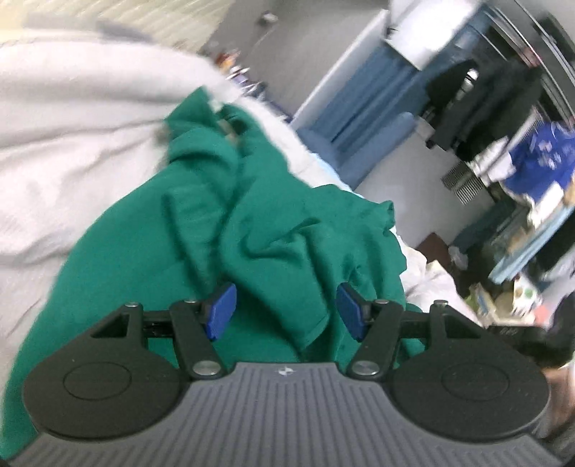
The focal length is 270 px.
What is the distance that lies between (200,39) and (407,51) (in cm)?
161.3

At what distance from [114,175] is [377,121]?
1.984 metres

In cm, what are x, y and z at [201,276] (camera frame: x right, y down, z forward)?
(-6.8, 3.9, 20.3)

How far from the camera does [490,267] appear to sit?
1.647 metres

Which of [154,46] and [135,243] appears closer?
[135,243]

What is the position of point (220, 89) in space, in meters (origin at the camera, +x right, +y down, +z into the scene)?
(-0.145, -0.300, 0.517)

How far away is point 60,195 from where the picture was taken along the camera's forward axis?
0.562 ft

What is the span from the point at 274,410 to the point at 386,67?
2264 millimetres

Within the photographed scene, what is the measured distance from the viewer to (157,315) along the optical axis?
3.51 inches

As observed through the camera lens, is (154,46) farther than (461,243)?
No

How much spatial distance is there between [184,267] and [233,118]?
9.16 inches

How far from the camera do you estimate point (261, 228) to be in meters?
0.252

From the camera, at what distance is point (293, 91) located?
4.142 feet

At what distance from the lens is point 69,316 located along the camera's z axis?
0.123 meters

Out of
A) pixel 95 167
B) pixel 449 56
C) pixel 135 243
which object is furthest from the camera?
pixel 449 56

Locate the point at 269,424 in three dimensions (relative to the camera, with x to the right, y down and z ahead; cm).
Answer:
(-0.4, 4.0, 4.4)

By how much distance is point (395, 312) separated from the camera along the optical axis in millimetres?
91

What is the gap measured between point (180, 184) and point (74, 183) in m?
0.111

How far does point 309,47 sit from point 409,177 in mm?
1474

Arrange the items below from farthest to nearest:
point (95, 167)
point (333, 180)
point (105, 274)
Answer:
point (333, 180) > point (95, 167) > point (105, 274)

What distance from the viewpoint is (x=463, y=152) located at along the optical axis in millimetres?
1235

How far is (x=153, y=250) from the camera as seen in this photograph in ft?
0.653

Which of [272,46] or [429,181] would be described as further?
[429,181]
